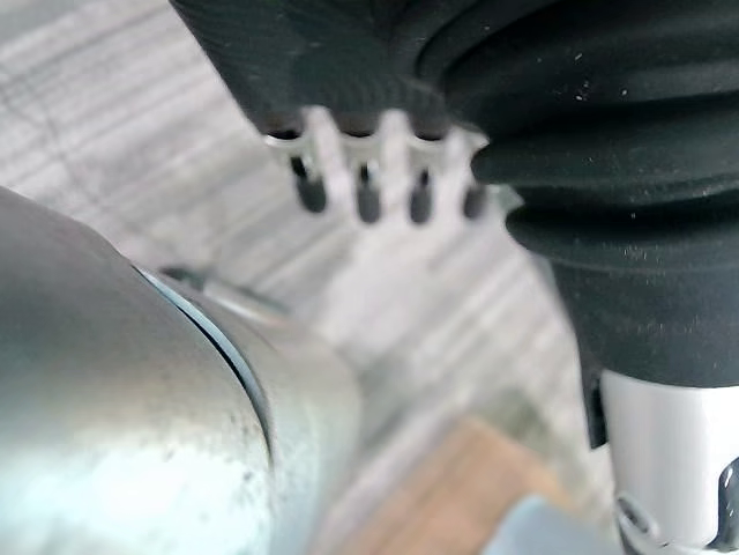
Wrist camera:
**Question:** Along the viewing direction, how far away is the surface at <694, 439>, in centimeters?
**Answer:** approximately 6.9 cm

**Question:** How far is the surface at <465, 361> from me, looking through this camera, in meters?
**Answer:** approximately 0.642 m

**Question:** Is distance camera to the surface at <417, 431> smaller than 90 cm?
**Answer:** yes

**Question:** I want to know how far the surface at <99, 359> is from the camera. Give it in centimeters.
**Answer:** approximately 11.7 cm

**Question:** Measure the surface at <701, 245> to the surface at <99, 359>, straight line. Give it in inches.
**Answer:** approximately 6.2 in

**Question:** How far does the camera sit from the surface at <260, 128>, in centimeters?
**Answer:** approximately 11.5 cm

